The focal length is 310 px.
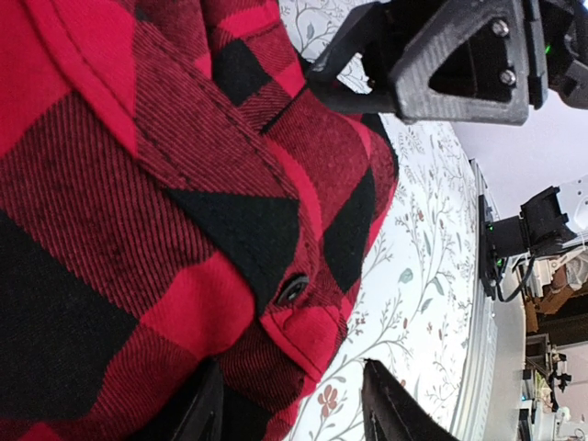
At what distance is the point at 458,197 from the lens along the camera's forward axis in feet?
1.28

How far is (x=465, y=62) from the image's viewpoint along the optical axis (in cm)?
12.0

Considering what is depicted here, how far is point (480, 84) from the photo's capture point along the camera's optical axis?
0.11 m

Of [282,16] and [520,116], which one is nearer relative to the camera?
[520,116]

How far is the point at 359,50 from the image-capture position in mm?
139

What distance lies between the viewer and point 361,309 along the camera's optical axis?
6.74 inches

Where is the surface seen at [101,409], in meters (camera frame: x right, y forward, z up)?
(-0.042, 0.051, -0.043)

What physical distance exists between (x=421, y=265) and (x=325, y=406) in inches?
5.95

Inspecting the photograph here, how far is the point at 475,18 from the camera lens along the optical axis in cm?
8.4

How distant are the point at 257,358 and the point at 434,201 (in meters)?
0.28

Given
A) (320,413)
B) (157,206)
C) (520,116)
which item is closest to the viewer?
(157,206)

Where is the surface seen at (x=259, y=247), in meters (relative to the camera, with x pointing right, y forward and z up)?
(-0.007, 0.066, -0.007)

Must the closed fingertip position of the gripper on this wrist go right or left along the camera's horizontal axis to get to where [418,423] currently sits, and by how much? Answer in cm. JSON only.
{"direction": "right", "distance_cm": 2.9}

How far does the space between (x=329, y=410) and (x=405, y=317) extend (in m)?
0.10

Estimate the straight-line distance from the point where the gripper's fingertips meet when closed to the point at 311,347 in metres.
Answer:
0.01

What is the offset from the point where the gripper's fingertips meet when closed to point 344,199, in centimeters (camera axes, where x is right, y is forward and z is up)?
(1.7, 1.1, 5.7)

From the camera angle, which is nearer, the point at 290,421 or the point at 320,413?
the point at 290,421

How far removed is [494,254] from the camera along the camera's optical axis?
414 mm

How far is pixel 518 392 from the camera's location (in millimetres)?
508

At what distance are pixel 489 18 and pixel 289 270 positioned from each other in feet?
0.38

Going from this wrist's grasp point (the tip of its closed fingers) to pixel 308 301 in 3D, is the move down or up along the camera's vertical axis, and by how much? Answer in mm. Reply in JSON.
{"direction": "up", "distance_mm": 25}

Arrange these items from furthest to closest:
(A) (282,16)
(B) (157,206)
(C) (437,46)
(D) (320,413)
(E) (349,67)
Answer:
(E) (349,67), (A) (282,16), (D) (320,413), (C) (437,46), (B) (157,206)

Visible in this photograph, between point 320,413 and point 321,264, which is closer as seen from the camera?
point 321,264

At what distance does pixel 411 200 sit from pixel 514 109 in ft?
0.52

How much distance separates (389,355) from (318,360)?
100 mm

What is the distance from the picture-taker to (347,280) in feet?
0.37

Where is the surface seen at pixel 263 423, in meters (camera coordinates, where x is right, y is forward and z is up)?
(-0.009, 0.090, -0.070)
